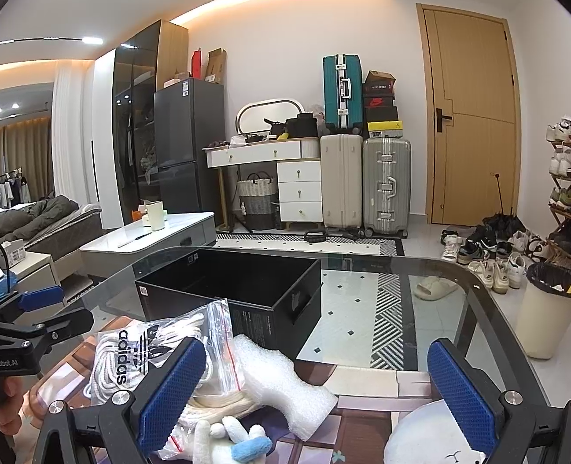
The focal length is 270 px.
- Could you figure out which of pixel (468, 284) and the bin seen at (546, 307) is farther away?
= bin seen at (546, 307)
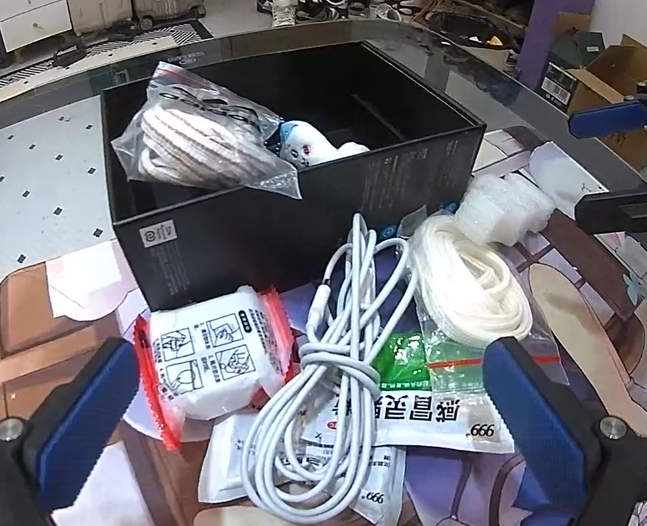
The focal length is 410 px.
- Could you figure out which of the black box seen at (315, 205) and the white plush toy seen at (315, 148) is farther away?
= white plush toy
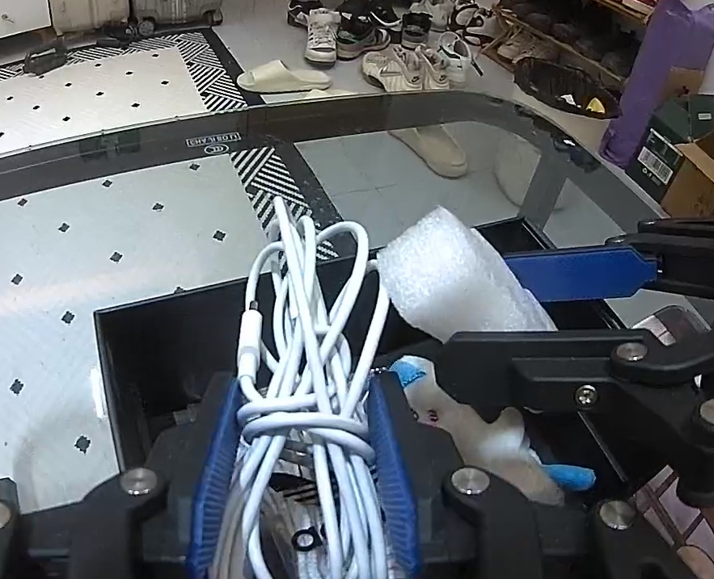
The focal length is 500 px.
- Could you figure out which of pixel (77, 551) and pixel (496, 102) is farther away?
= pixel (496, 102)
